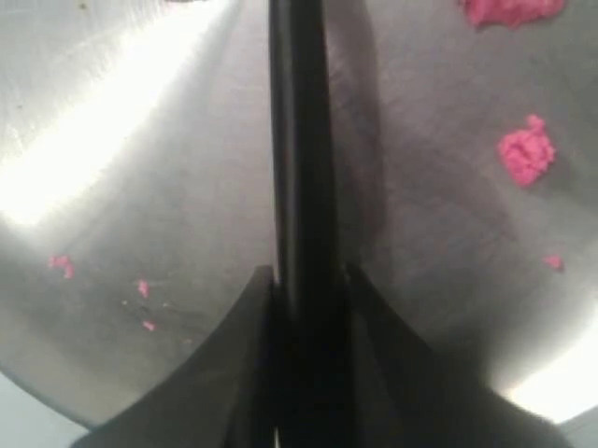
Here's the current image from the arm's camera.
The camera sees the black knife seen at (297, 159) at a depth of 10.7 centimeters.
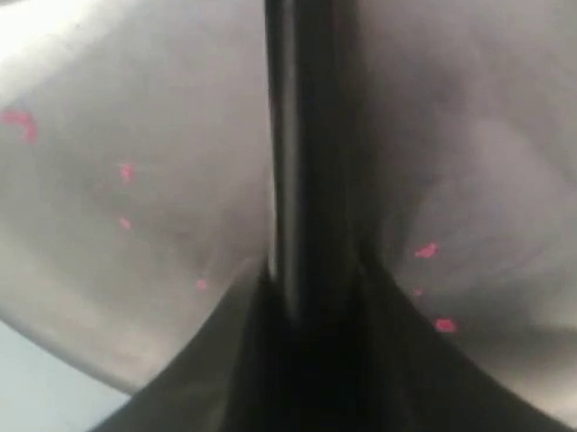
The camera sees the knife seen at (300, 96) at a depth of 10.7 centimeters.
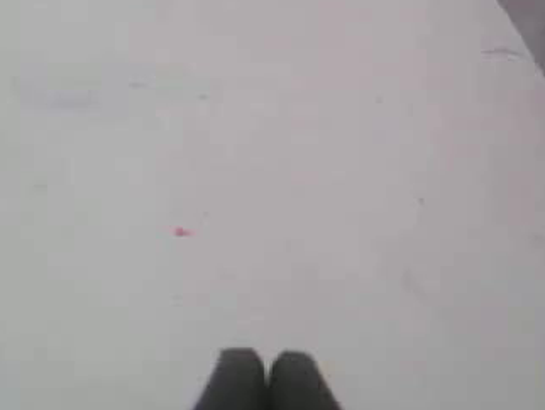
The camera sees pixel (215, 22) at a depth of 53.1 centimeters.
